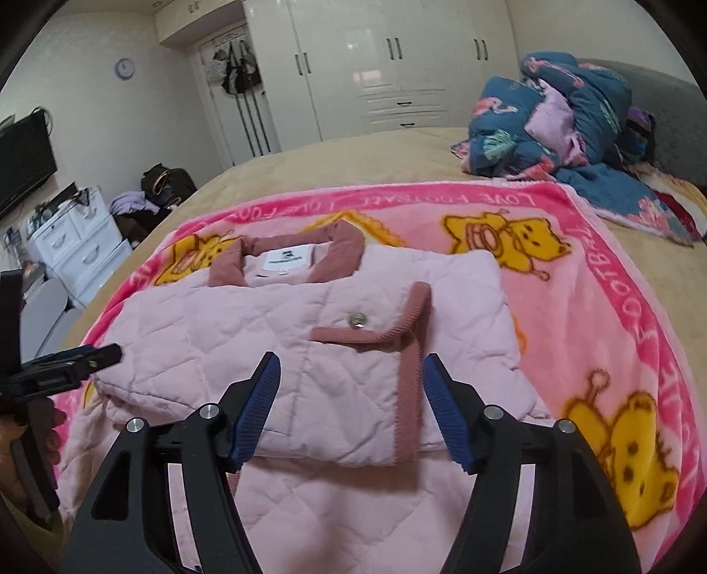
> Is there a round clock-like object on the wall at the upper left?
Yes, there is.
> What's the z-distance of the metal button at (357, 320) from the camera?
21.0 cm
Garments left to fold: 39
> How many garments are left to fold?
39 garments
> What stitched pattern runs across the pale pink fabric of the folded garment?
It has a quilted pattern of stitched diamond shapes.
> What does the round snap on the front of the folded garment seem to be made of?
Metal
